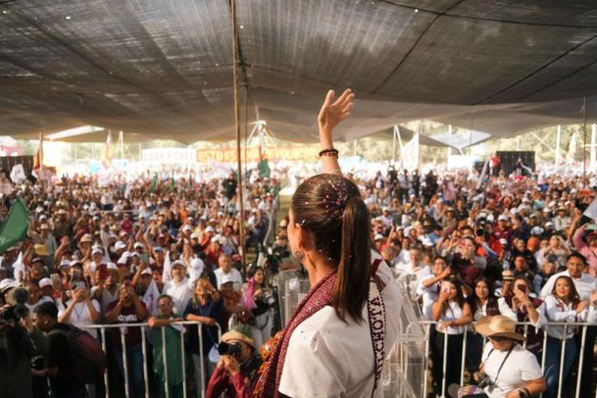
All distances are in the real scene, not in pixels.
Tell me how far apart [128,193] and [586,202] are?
1541 cm

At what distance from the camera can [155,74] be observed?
9175 millimetres

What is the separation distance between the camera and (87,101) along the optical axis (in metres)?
12.2

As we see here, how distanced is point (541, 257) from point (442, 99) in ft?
12.1

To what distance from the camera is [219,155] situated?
102 ft

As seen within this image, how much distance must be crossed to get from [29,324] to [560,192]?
664 inches

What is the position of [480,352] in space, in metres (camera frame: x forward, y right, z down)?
(4.89, 1.97, 1.66)

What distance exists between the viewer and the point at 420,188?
20.0 m

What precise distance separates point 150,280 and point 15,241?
1690mm

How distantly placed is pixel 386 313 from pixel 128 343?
4025 millimetres

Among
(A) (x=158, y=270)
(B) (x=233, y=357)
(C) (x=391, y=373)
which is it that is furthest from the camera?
(A) (x=158, y=270)

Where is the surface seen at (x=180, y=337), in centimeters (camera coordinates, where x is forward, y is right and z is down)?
(463, -121, 143)

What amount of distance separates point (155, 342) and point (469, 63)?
18.1 ft

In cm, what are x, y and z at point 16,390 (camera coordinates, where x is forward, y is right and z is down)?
(317, -201, 136)

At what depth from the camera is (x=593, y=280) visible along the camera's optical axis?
4.96m

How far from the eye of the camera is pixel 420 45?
20.1 feet

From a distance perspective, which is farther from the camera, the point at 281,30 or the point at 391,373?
the point at 281,30

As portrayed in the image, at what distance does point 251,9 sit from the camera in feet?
21.8

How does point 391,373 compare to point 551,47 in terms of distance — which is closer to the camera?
point 391,373

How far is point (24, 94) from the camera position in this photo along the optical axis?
10957 mm

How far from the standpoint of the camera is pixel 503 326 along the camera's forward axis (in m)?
3.39

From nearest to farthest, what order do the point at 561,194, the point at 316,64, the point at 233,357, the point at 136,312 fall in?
the point at 233,357 → the point at 136,312 → the point at 316,64 → the point at 561,194

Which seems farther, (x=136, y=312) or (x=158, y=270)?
(x=158, y=270)
